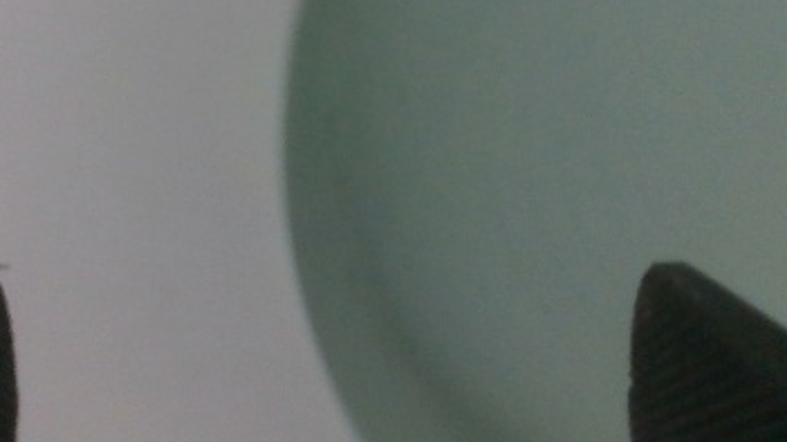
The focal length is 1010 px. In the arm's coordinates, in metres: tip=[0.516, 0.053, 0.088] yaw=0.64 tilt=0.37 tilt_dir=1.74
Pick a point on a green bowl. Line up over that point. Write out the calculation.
Green bowl: pixel (669, 21)
Going straight down, the gripper lands at: (250, 247)
Offset right in the image ≈ 0.081 m
Offset up in the image ≈ 0.038 m
Image right, in the arm's axes = (cos(yaw), sin(yaw)) = (cos(0.64), sin(0.64)) = (0.802, 0.597)
Image up, in the arm's axes = (-sin(yaw), cos(yaw)) = (-0.597, 0.802)
Move = offset right × image right + offset up × image up = 0.081 × (0.802, 0.597) + 0.038 × (-0.597, 0.802) = (0.042, 0.079) m
Goal = tip + move = (0.516, 0.053) + (0.042, 0.079) = (0.558, 0.132) m
Distance to move = √(0.042² + 0.079²) = 0.089 m
Lined up to begin with (within 0.02 m)? 0.089 ≥ 0.02, so no
